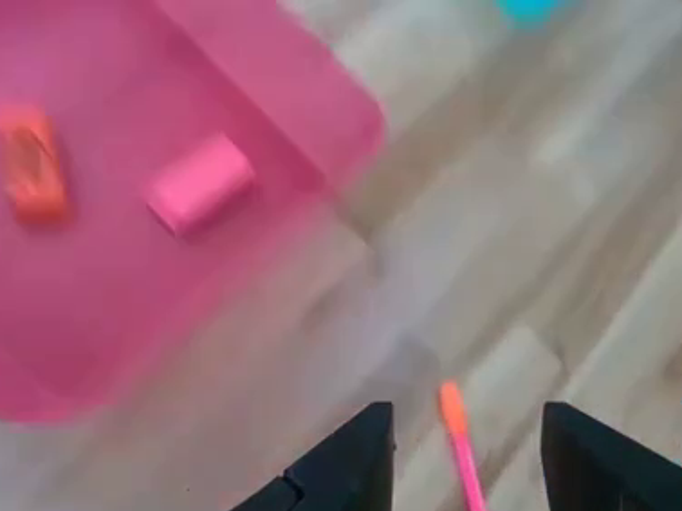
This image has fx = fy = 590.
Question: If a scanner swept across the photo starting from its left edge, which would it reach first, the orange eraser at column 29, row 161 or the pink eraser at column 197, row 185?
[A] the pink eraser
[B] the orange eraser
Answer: B

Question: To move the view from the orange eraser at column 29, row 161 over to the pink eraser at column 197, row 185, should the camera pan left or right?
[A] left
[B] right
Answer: B

